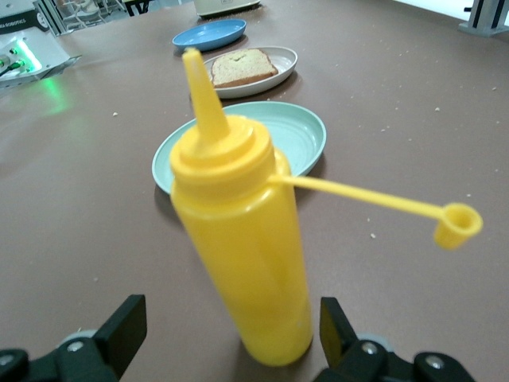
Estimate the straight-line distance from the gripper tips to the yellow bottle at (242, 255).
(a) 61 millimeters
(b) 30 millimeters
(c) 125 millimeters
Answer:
(a)
